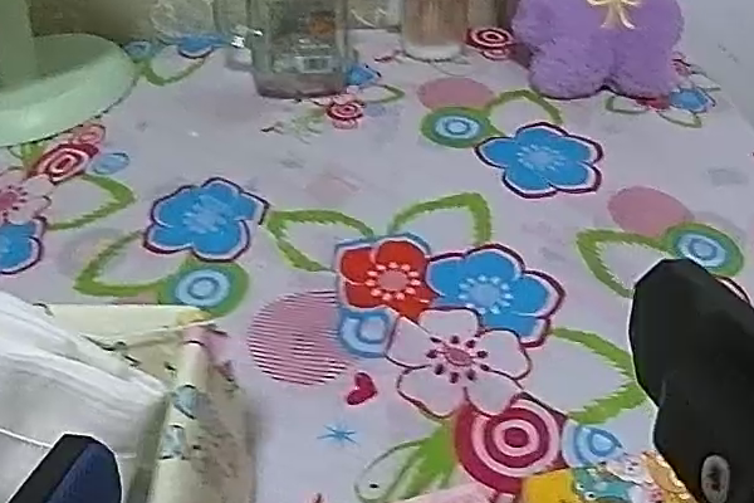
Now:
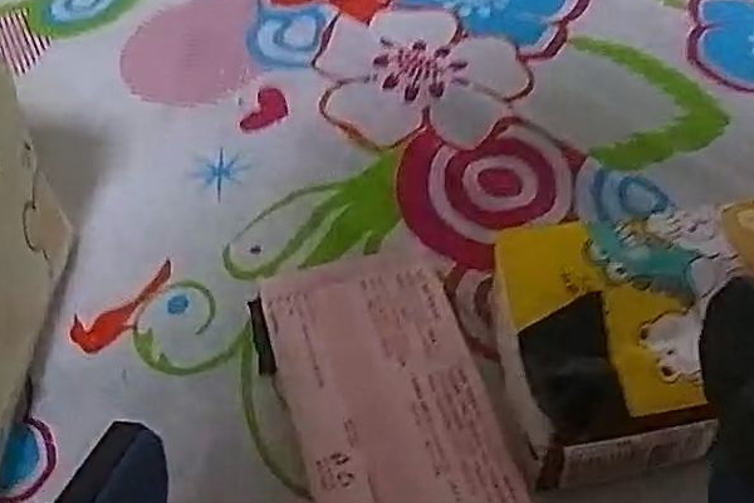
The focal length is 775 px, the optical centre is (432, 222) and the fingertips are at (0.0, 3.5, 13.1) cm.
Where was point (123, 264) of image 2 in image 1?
[289, 496]
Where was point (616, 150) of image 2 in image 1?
[585, 411]
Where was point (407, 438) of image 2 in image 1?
out of view
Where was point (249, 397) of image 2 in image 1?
out of view
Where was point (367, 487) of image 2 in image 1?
out of view
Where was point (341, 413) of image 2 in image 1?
out of view
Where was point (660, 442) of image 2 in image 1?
out of view
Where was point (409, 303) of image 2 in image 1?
out of view
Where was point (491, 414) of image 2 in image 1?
out of view
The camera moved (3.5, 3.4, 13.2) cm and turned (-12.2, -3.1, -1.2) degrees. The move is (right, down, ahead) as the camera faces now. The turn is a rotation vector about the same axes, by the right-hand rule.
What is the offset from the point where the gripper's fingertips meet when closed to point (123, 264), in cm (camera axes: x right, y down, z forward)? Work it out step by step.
In image 1: (289, 496)
Lens distortion: large, but it mostly cancels out here
Without the rotation = (289, 496) rotated by (12.2, 3.1, 1.2) degrees = (334, 317)
Disparity in x = 334 − 123 = 211 px
Pixels from centre = 334 − 432 = -98 px
Depth = (focal length × move right − pixels from centre × move ahead) / disparity = (775 × 3.5 − (-98) × 13.2) / 211 = (2712.5 − (-1293.6)) / 211 = 4006.1 / 211 = 19.0 cm
Right of the camera ≈ -8.0 cm
Down from the camera ≈ 1.1 cm
From the fingertips = (right, down, depth) − fingertips = (-8.0, 1.1, 19.0) − (0.0, 3.5, 13.1) = (-8.0, -2.4, 5.9) cm
Between the fingers? no
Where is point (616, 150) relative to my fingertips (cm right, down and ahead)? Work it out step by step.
In image 1: (585, 411)
Lens distortion: too large to triangulate
Depth by eye ≈ 21.1 cm
Right of the camera = (x − centre x) × depth / focal length = (616 − 432) × 21.1 / 775 = 5.0 cm
Down from the camera = (y − centre y) × depth / focal length = (150 − 222) × 21.1 / 775 = -2.0 cm
From the fingertips = (right, down, depth) − fingertips = (5.0, -2.0, 21.1) − (0.0, 3.5, 13.1) = (5.0, -5.5, 8.0) cm
Between the fingers? no
